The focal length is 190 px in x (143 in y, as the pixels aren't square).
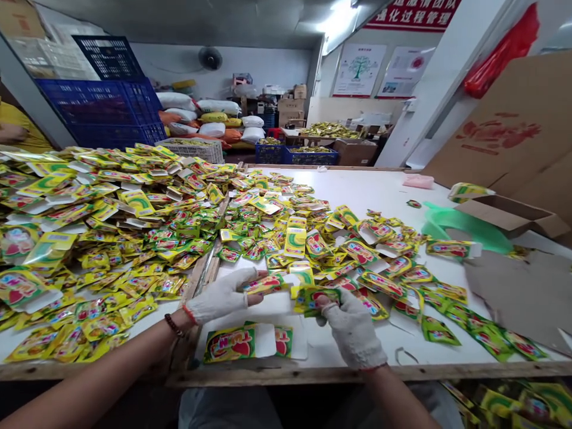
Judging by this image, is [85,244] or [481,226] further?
[481,226]

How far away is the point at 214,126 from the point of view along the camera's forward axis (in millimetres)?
3179

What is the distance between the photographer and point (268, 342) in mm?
314

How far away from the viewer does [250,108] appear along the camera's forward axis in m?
4.377

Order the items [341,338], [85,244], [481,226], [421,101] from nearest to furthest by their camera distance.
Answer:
[341,338]
[85,244]
[481,226]
[421,101]

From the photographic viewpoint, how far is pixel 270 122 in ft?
13.995

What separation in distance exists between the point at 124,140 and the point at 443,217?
267.9 cm

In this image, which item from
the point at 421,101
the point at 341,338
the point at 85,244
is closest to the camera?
the point at 341,338

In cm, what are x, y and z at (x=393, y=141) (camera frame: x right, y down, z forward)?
(83.0, -75.6, 151.6)

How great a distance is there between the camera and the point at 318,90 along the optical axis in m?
3.758

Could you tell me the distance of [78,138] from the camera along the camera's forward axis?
5.867 feet

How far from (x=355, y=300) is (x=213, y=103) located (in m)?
4.433

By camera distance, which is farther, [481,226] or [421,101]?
[421,101]

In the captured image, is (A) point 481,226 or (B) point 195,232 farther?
(A) point 481,226

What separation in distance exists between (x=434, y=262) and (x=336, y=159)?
2.537 metres

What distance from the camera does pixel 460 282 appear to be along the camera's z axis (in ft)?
1.742

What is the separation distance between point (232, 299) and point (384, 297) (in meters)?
0.348

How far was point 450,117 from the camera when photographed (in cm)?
110.1

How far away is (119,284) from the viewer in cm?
40.4

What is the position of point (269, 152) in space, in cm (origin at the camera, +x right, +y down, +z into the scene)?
(-28.7, -135.1, 304.3)

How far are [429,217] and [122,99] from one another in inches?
91.91

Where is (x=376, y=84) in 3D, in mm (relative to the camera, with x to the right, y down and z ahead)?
(1718, -3287, 3693)

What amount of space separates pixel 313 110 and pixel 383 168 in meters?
4.044
